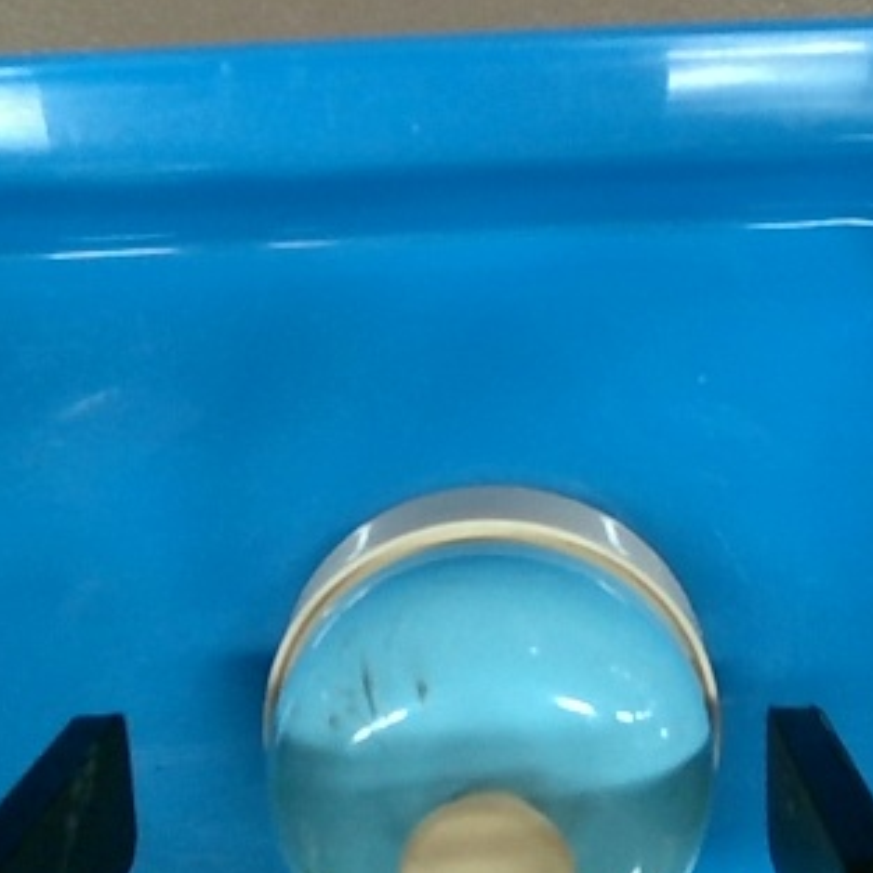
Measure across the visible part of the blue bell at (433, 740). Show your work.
Actual size ≈ 5.8 cm
Endpoints: (266, 740), (720, 740)
Size in the image = 720 − 266 = 454 px
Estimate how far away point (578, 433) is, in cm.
15.5
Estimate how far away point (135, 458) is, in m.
0.156
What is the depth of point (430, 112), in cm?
11.7
